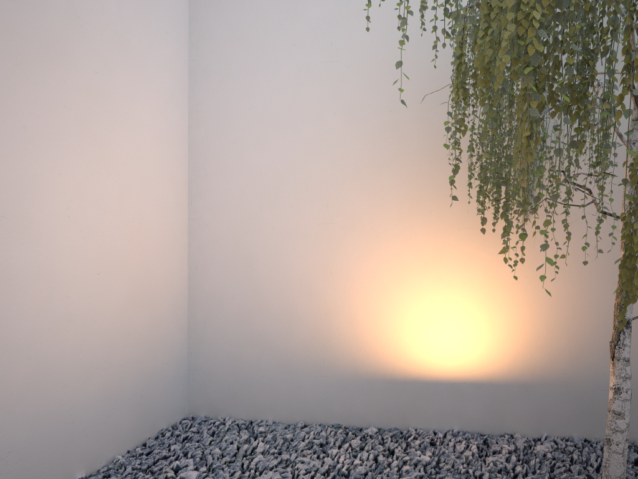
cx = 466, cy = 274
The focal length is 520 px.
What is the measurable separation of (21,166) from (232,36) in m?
1.35

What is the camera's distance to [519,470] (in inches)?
97.8

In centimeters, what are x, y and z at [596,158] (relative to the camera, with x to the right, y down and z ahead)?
(45, -41, 184)

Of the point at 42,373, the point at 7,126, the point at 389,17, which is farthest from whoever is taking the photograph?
the point at 389,17

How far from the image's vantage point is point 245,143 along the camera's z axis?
2930mm

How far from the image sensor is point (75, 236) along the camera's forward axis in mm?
2213

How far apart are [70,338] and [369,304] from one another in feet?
4.44

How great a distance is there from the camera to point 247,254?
9.78ft

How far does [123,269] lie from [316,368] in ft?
3.58

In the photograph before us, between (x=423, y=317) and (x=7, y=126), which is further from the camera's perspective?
(x=423, y=317)

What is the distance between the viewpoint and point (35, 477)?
208 cm

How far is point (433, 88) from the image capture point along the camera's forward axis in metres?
2.83

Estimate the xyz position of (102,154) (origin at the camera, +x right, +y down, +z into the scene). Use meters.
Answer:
(-1.63, -0.54, 2.33)

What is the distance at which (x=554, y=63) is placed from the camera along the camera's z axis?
4.82 ft

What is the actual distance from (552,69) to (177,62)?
225 centimetres

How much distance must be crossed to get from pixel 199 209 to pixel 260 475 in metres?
1.53

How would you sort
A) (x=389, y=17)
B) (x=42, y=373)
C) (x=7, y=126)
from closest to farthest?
(x=7, y=126)
(x=42, y=373)
(x=389, y=17)

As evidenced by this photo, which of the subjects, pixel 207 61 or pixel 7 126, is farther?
pixel 207 61

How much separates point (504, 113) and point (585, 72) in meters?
0.63

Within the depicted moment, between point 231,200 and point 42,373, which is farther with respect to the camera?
point 231,200

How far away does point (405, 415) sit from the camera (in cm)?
300

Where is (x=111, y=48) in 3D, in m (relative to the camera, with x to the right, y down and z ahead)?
(-1.61, -1.02, 2.35)

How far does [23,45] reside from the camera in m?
1.93
